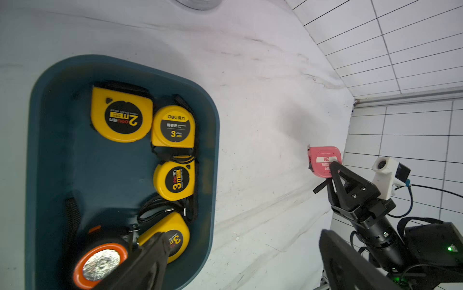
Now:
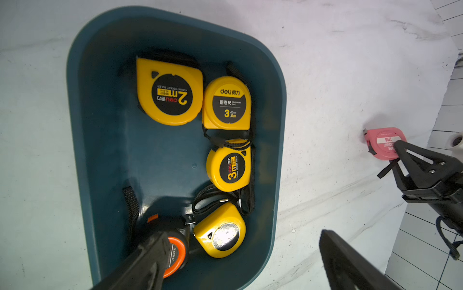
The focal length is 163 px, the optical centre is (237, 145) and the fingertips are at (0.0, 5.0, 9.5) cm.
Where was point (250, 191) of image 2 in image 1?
[194, 200]
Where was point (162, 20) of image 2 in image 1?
[119, 65]
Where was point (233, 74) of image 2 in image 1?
[179, 104]
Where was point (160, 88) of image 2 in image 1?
[112, 111]
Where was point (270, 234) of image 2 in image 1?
[208, 238]
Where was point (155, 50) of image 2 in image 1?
[110, 81]
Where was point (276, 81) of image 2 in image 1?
[212, 112]
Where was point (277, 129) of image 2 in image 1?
[213, 148]
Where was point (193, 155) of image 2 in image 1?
[141, 168]
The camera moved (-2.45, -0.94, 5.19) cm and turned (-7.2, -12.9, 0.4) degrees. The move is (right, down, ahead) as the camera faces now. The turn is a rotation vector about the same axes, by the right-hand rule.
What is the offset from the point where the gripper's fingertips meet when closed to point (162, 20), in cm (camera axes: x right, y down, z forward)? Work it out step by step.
Match in image 1: (119, 65)
Lens distortion: small
Without the rotation = (119, 65) rotated by (7.2, 12.9, -0.4) degrees = (162, 51)
Parallax in y = 51 - 20 = 31 px
Pixels from centre = 51 - 145 = -94 px
Depth = (focal length × move down - pixels from centre × move ahead) / parallax = (163 × (-0.94) - (-94) × 5.19) / 31 = (-153.22 - (-487.86)) / 31 = 334.64 / 31 = 10.8 cm
Right of the camera ≈ -5.0 cm
Down from the camera ≈ -7.8 cm
From the fingertips = (right, down, depth) - fingertips = (-5.0, -7.8, 10.8) - (0.0, 5.0, 9.5) = (-5.0, -12.8, 1.3) cm
Between the fingers? no
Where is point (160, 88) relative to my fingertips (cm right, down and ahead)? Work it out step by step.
Match in image 1: (112, 111)
Lens distortion: small
Without the rotation = (112, 111) rotated by (7.2, 12.9, -0.4) degrees = (159, 96)
Parallax in y = 96 - 88 = 8 px, too small to triangulate
Depth ≈ 14.7 cm
Right of the camera ≈ -7.1 cm
Down from the camera ≈ -4.8 cm
From the fingertips = (right, down, depth) - fingertips = (-7.1, -4.8, 14.7) - (0.0, 5.0, 9.5) = (-7.1, -9.8, 5.2) cm
Between the fingers? no
